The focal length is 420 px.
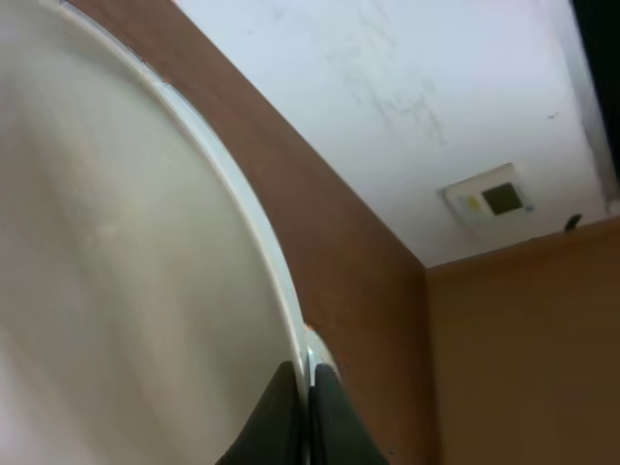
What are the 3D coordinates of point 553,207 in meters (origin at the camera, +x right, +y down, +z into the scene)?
(0.452, -0.047, 0.780)

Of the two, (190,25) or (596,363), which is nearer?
(190,25)

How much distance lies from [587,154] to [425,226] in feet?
0.99

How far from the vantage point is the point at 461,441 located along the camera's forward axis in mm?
738

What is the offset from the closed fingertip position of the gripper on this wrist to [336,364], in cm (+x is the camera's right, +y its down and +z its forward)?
(3.7, 14.5, 47.4)

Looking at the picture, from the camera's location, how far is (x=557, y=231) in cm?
83.5

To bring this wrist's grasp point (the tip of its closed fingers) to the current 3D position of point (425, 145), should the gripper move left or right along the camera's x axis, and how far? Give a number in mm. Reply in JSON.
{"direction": "right", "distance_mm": 189}

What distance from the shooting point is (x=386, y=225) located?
865 mm

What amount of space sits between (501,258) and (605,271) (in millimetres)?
180

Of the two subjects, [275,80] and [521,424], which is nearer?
[275,80]

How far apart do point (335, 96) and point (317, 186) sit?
143mm

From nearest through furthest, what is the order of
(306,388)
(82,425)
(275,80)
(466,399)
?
(306,388) < (82,425) < (275,80) < (466,399)

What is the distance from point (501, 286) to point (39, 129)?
0.88 metres

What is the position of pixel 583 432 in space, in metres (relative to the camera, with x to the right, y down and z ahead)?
(0.423, 0.309, 0.651)

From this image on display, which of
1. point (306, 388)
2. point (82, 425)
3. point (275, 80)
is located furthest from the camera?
point (275, 80)

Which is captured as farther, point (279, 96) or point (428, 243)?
point (428, 243)

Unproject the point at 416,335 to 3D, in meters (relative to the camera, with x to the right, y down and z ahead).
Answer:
(0.206, 0.199, 0.817)

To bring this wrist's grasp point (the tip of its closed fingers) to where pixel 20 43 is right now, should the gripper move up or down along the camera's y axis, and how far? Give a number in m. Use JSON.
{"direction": "up", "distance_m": 0.078}

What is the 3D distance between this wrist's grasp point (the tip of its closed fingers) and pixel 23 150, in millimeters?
94

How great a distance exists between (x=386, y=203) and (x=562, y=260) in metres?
0.35

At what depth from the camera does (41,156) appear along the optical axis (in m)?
0.11

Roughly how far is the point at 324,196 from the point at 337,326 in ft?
0.70

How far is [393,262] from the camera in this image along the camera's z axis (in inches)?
32.75

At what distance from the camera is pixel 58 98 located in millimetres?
100

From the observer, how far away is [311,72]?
1.946ft

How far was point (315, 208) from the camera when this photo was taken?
657 millimetres

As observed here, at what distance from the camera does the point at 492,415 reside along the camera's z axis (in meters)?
0.73
